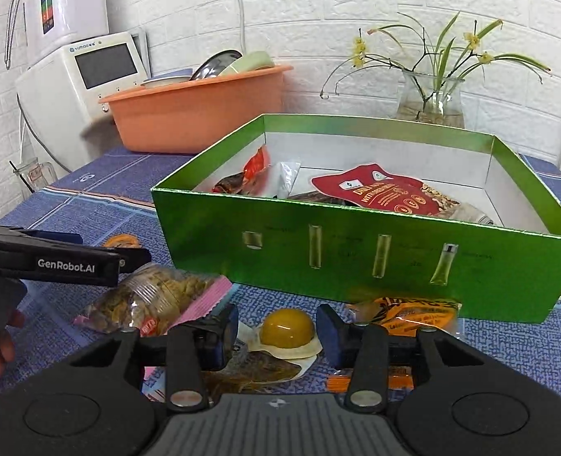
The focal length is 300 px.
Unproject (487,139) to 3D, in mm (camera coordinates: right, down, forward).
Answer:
(228, -99, 271)

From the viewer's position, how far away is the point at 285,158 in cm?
37.0

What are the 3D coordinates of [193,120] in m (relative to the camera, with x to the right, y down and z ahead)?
(-0.122, -0.152, 0.403)

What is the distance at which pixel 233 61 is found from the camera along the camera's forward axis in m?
0.420

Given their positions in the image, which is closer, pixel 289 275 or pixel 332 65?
pixel 289 275

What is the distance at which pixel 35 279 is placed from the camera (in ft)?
0.405

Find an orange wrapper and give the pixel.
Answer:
[413,310]

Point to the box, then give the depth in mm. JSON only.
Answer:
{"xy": [360, 255], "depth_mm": 161}

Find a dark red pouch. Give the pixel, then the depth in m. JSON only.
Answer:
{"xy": [384, 191], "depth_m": 0.252}

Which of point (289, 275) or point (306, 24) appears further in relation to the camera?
point (306, 24)

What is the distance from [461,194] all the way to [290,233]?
23.5 cm

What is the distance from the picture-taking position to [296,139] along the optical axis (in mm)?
350

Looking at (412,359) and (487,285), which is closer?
(412,359)

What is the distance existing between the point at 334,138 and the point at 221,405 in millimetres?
322

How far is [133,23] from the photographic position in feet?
2.052

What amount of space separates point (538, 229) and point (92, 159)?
81.8cm

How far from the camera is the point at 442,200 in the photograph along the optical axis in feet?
0.868

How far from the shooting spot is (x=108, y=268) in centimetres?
15.5

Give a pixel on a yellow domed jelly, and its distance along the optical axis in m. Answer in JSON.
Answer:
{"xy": [286, 329], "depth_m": 0.153}

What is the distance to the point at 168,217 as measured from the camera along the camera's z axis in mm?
193

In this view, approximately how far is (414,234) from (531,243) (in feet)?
0.225
